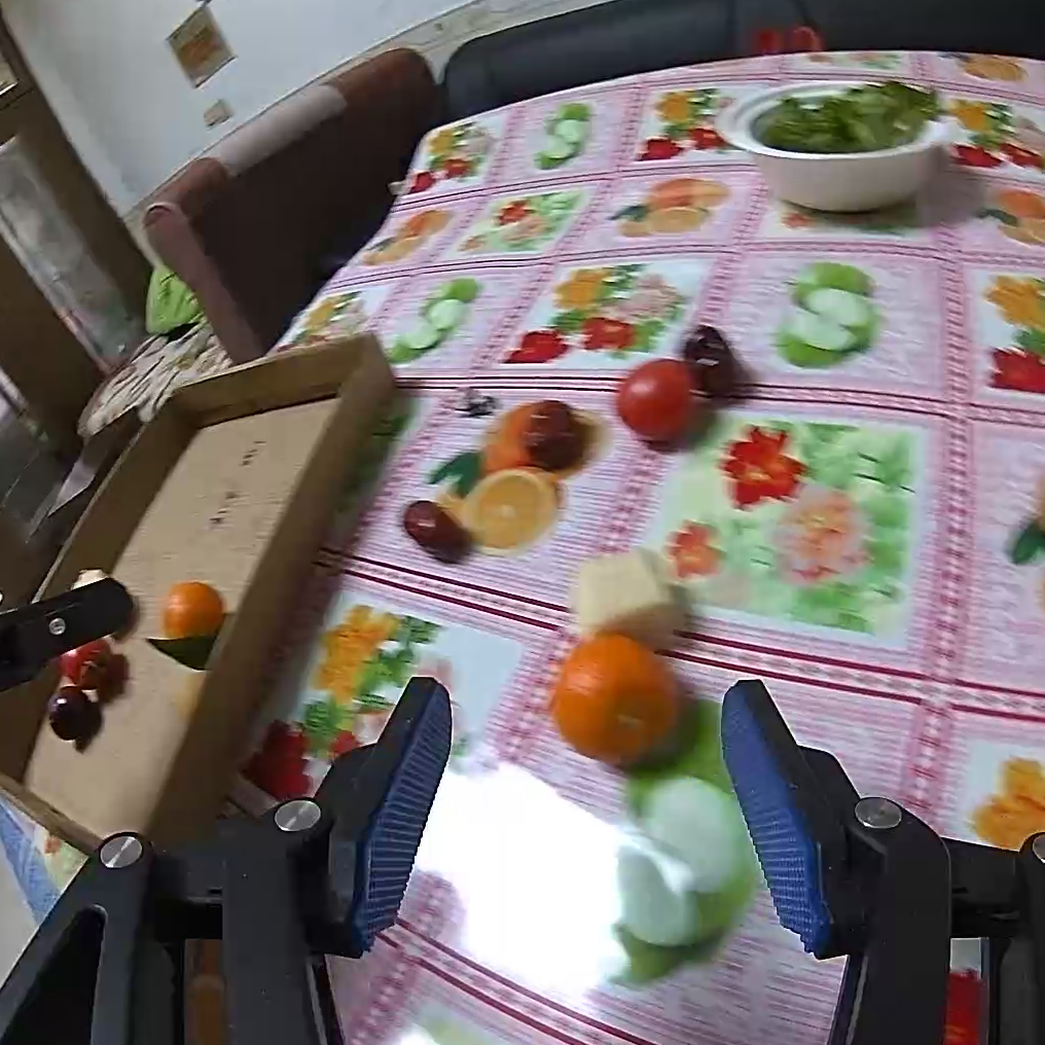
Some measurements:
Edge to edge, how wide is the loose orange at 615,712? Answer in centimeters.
3.7
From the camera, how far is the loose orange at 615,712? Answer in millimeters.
161
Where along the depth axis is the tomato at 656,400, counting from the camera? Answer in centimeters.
24.3
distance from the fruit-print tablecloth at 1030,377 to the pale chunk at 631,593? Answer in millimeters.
196
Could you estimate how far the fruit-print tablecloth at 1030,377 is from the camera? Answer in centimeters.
21.4
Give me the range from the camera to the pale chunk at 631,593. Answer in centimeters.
18.7
